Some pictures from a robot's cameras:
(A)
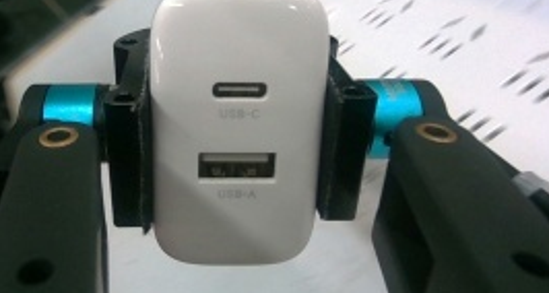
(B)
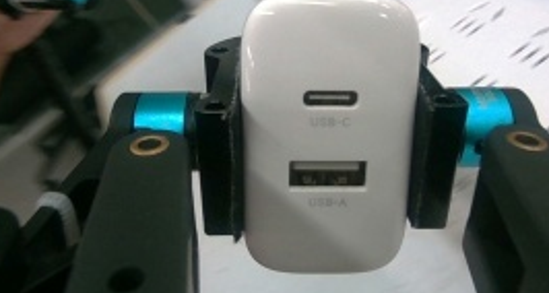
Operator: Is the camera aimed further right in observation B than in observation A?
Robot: no
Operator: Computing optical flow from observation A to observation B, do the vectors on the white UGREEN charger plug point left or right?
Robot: right
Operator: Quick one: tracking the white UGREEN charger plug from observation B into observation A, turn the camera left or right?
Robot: left
